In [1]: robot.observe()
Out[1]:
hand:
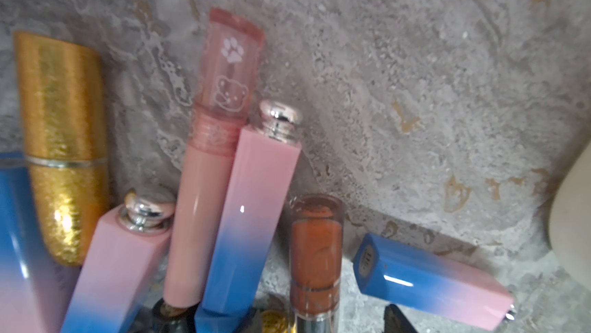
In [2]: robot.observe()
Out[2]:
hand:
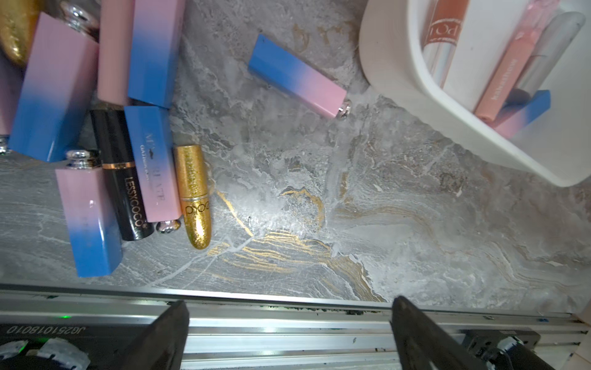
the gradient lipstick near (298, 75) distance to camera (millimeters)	138
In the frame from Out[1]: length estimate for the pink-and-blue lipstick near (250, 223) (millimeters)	78
